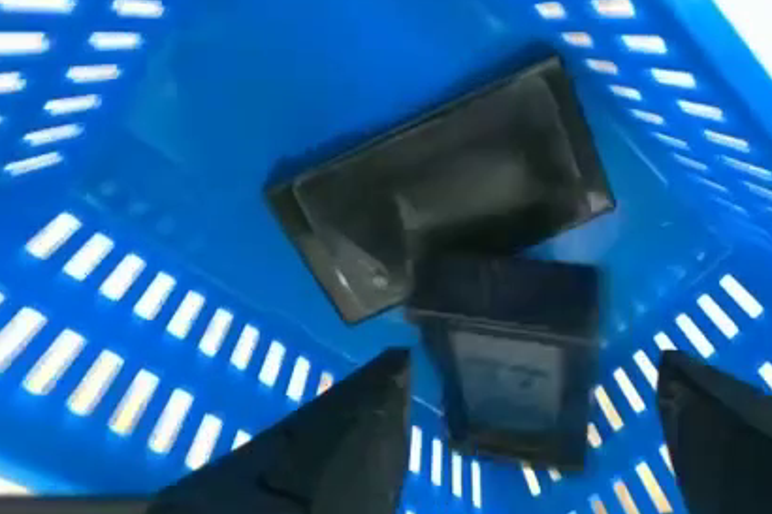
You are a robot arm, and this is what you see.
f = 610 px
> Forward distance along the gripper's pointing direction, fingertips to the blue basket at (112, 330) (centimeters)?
0.6 centimeters
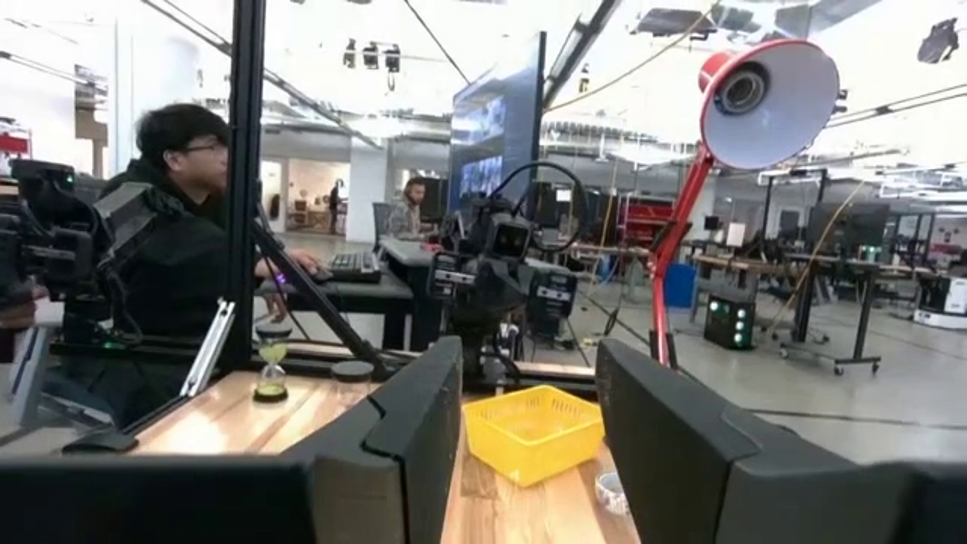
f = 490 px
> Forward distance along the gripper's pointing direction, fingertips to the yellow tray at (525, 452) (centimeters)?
30.9 centimeters
